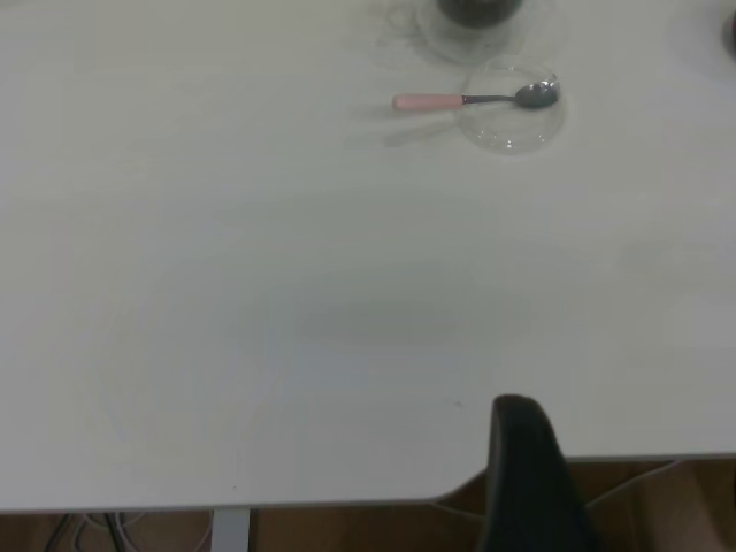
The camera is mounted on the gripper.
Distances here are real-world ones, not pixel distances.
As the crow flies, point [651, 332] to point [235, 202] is 311 millimeters.
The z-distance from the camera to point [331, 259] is 507 millimeters.
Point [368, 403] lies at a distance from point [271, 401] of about 63 millimeters.
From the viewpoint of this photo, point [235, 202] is 528 millimeters away.
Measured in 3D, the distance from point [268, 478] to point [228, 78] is 326 millimeters.
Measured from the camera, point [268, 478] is 440 millimeters away.
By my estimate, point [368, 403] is 460 millimeters from the camera.
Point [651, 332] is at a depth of 482 millimeters.
